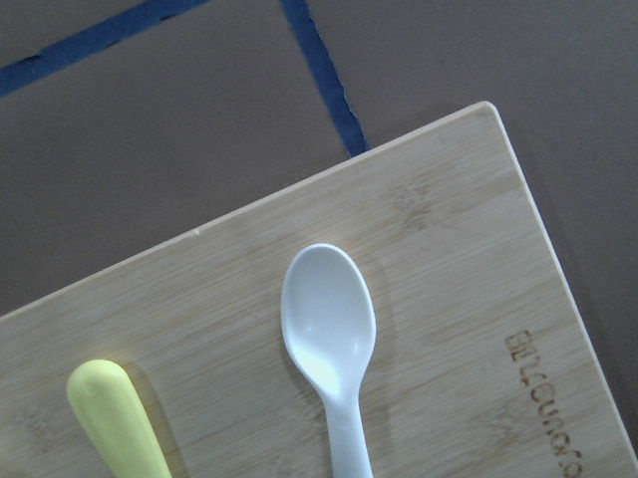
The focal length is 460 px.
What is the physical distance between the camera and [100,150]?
0.592 ft

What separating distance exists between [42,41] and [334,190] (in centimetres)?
12.6

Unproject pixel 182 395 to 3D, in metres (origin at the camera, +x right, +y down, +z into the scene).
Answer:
(-0.051, 0.058, 0.174)

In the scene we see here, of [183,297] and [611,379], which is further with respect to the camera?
[611,379]

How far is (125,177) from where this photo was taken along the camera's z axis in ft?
0.59

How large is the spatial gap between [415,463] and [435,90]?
0.15 meters

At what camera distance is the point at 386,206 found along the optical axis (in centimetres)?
17.1

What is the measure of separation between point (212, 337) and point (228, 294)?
1.7 cm

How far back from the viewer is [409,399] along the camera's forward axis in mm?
177

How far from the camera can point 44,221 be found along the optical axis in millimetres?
181

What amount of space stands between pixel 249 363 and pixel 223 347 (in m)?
0.01

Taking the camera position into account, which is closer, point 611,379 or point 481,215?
point 481,215

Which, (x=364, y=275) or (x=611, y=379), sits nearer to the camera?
(x=364, y=275)

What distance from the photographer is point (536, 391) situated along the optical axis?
0.586ft

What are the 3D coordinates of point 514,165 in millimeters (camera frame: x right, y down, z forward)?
(72, -28, 171)

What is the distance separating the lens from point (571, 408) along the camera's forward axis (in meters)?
0.18

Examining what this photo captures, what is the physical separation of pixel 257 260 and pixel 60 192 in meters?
0.08

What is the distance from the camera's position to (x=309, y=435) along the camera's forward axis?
6.96 inches

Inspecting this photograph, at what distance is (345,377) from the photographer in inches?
6.57

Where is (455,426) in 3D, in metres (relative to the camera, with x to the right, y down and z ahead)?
(0.052, 0.071, 0.179)

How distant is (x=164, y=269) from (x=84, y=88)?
0.255 feet
